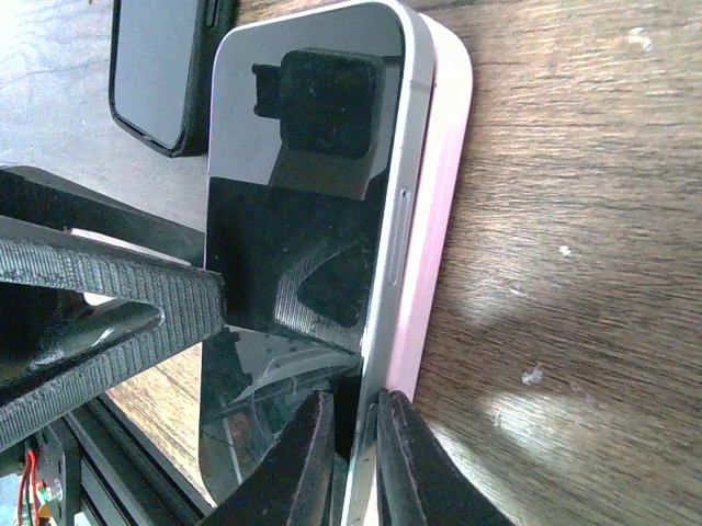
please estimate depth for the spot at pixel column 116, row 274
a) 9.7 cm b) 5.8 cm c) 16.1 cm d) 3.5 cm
a
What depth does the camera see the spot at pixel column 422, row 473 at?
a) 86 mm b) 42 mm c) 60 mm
c
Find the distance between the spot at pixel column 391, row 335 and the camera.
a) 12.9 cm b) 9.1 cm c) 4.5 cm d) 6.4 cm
b
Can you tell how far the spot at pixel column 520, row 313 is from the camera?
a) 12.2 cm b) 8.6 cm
b
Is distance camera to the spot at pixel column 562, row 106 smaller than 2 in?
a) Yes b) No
b
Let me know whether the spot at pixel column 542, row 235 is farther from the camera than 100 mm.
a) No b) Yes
a
